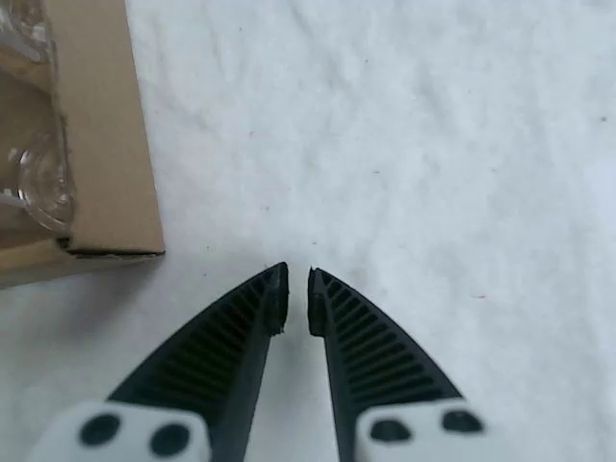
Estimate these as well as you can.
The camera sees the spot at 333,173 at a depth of 175mm.
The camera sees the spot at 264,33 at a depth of 183mm.
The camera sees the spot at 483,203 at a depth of 173mm.
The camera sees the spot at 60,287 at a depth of 172mm.
